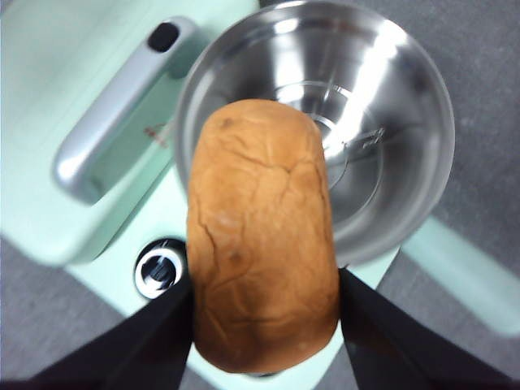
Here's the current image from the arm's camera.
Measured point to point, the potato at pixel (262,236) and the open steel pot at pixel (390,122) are 16.7 centimetres apart.
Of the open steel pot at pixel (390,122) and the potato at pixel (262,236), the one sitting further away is the open steel pot.
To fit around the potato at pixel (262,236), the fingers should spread 4.2 centimetres.
